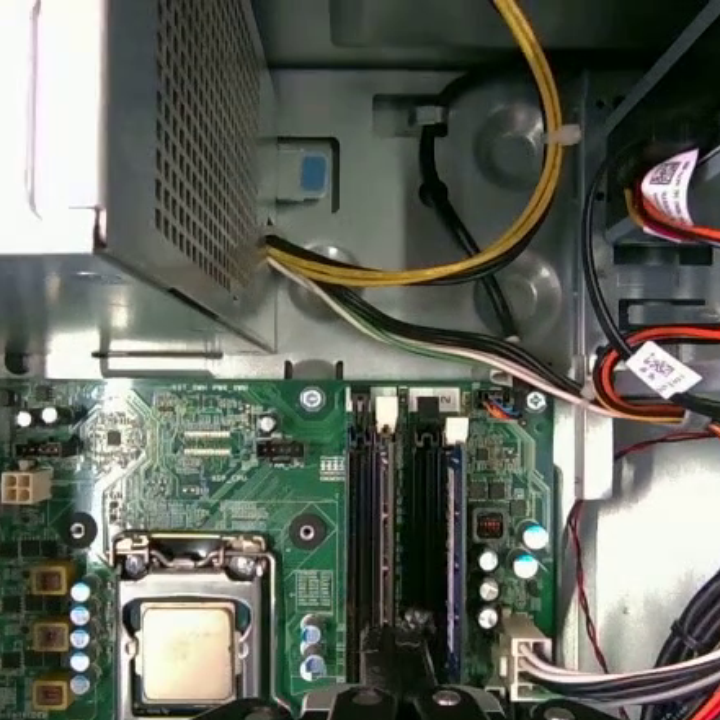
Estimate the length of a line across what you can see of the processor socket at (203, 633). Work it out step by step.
True span ≈ 5.0 cm
Opposite edges: (116, 635), (274, 633)
Span in pixels = √((274 - 116)² + (635 - 633)²) = 158 px
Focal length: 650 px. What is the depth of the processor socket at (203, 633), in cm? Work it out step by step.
Depth = focal length · true span / span in pixels = 650 · 5.0 / 158 = 20.6 cm
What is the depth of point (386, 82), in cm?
22.1
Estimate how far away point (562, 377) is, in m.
0.20
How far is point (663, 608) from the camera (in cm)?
22.5
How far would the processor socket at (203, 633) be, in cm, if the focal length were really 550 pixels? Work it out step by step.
Depth = focal length · true span / span in pixels = 550 · 5.0 / 158 = 17.4 cm
